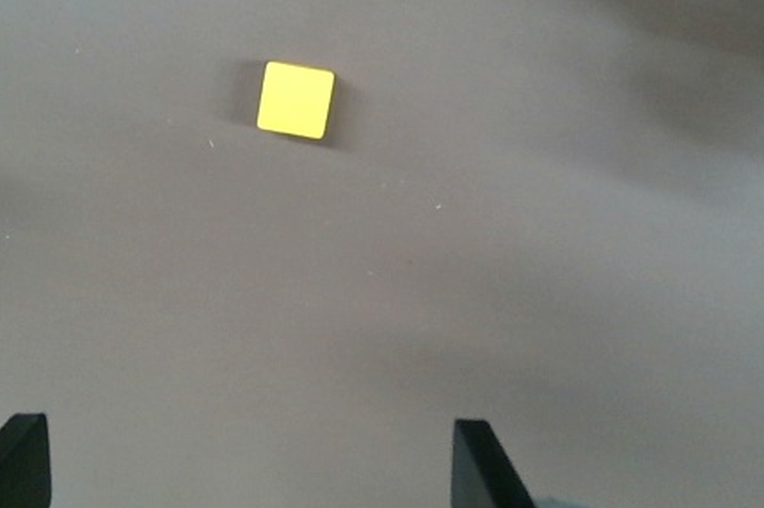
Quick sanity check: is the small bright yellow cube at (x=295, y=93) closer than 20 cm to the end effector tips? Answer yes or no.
No
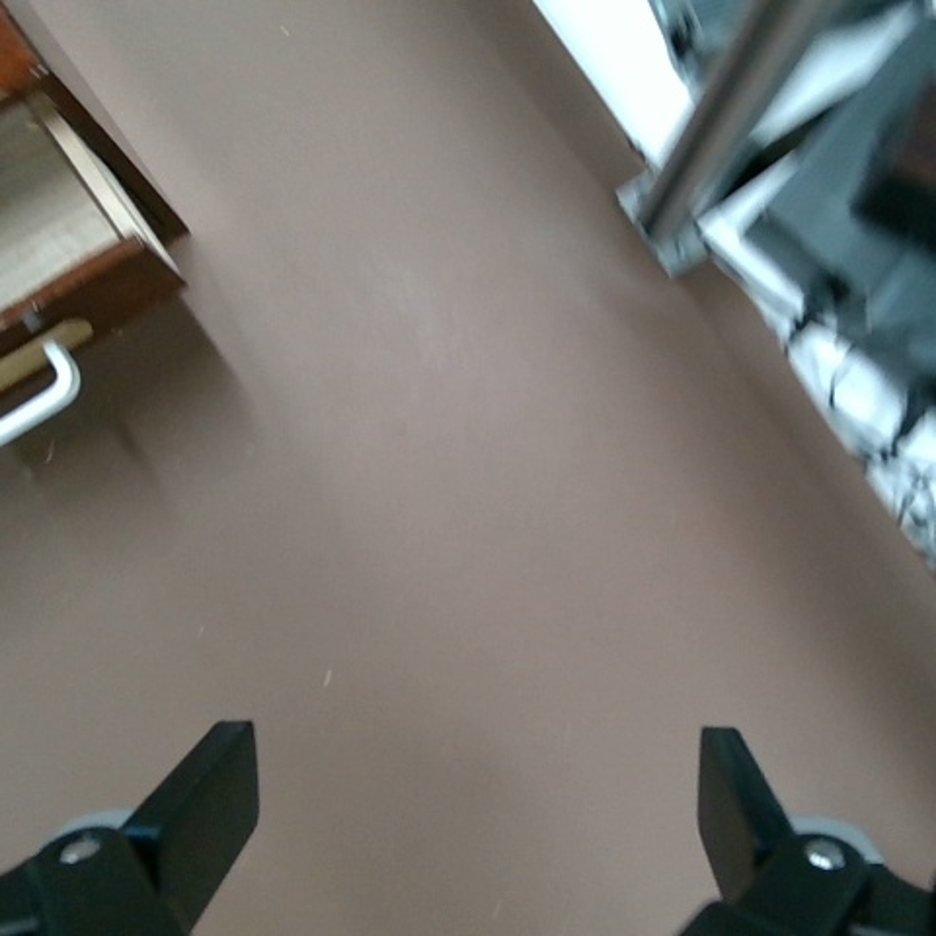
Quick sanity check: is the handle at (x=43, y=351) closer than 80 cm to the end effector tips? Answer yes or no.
Yes
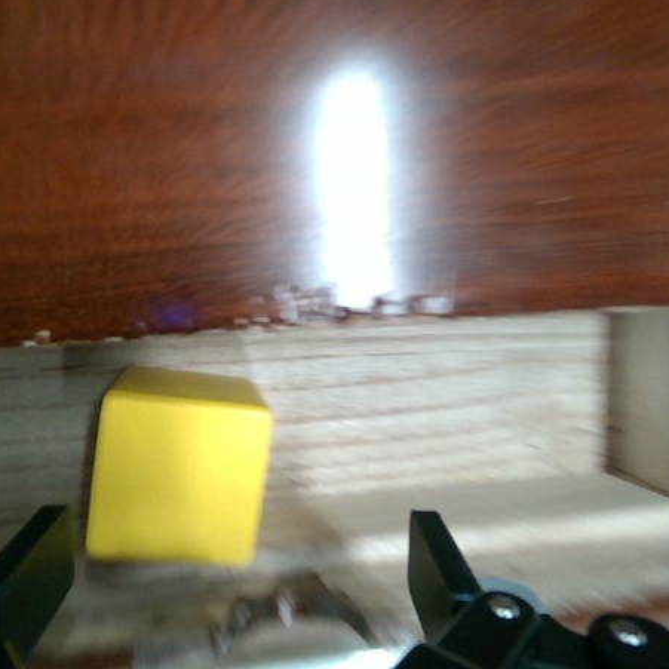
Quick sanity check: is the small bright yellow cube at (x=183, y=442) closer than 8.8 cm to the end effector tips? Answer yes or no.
Yes
